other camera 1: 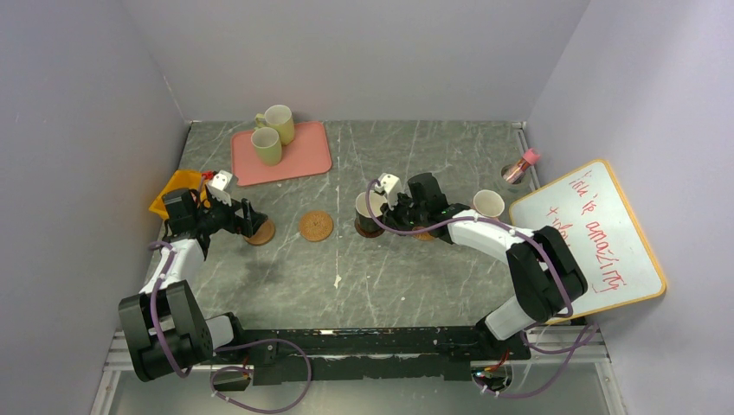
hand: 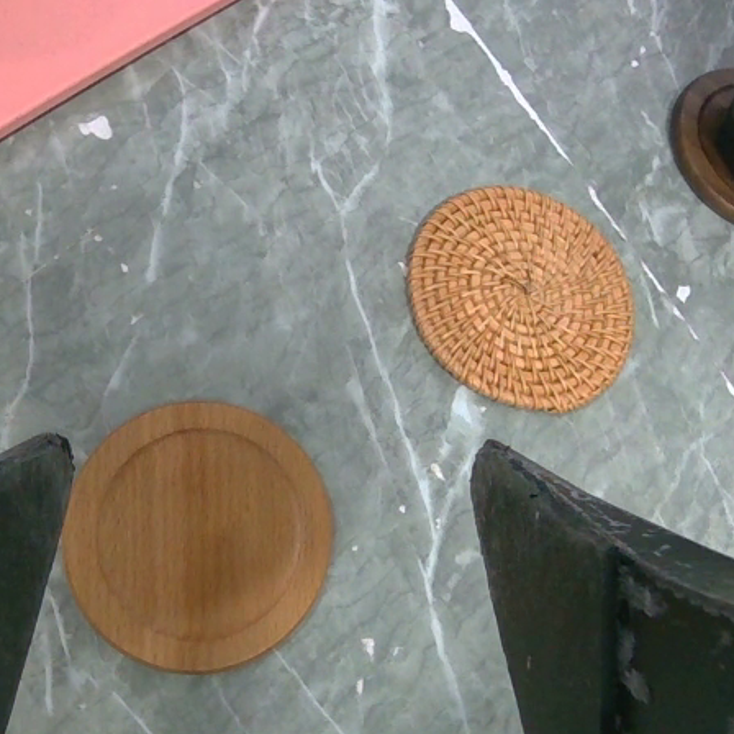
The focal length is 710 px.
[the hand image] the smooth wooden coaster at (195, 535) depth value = 238 millimeters
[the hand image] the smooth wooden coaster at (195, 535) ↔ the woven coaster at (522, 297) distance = 160 millimeters
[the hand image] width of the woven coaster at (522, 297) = 100 millimeters
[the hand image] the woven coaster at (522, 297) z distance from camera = 288 millimeters
